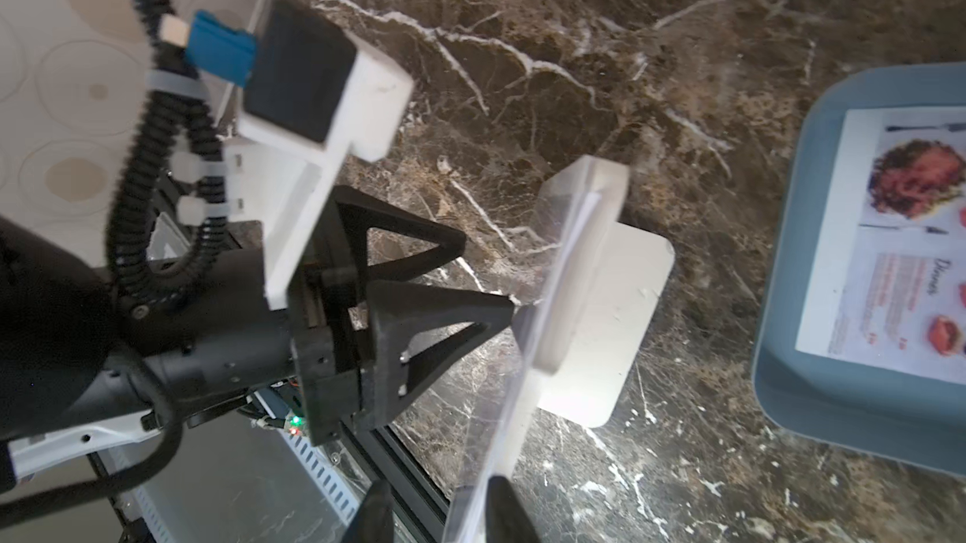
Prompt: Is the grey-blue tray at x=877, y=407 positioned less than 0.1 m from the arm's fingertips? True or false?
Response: false

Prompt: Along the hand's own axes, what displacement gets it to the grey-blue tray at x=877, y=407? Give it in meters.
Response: 0.264 m right, then 0.082 m down, then 0.117 m forward

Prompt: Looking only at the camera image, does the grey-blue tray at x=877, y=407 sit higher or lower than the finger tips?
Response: higher

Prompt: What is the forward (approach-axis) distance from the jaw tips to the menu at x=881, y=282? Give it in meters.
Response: ~0.143 m

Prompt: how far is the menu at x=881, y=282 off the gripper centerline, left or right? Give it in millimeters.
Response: 260 mm right

